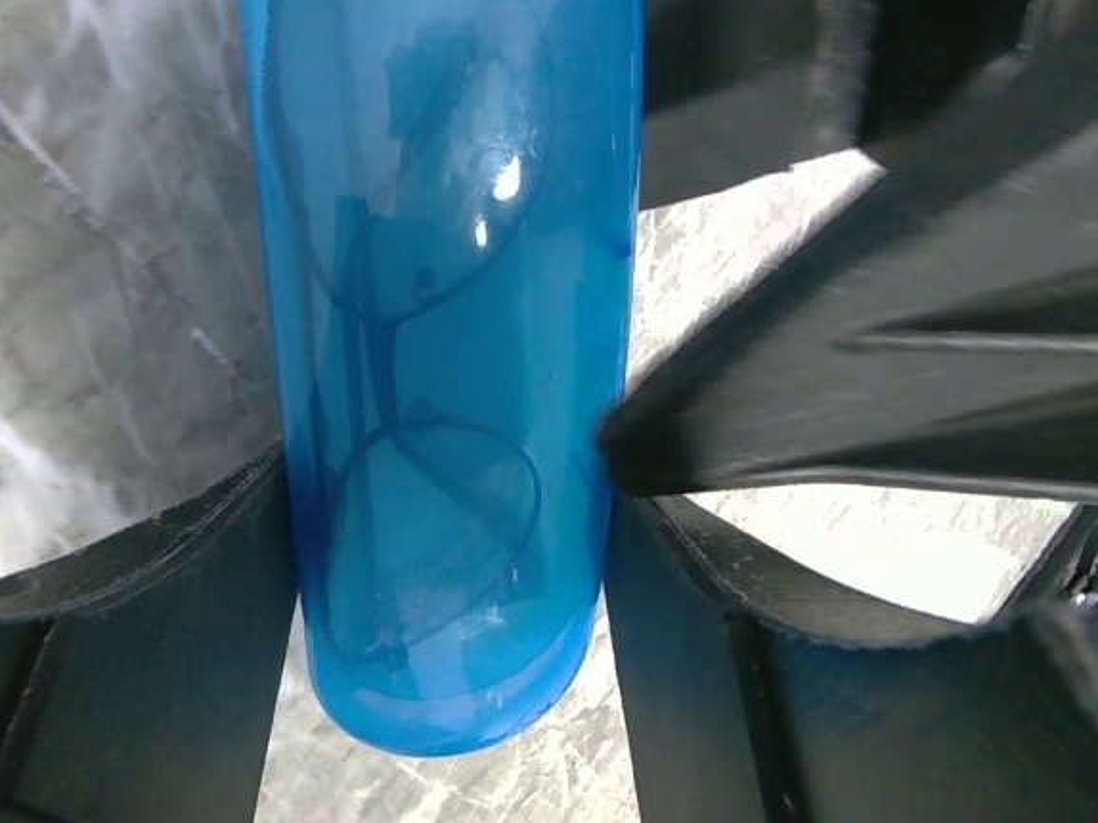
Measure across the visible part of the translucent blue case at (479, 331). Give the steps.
Actual size: about 5.5 cm
Edges: (274, 331), (628, 331)
Apparent size = 628 - 274 = 354 px
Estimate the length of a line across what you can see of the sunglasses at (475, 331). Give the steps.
Actual size: about 5.5 cm
Edges: (274, 331), (628, 331)
Apparent size = 628 - 274 = 354 px
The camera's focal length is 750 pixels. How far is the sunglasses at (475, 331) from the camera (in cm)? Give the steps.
Distance from the camera = focal length * actual size / apparent size = 750 * 5.5 / 354 = 11.7 cm
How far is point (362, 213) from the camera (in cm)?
10.1
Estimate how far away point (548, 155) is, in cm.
10.2
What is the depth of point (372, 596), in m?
0.124
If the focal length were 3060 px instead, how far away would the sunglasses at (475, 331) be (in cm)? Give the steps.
Distance from the camera = focal length * actual size / apparent size = 3060 * 5.5 / 354 = 47.5 cm
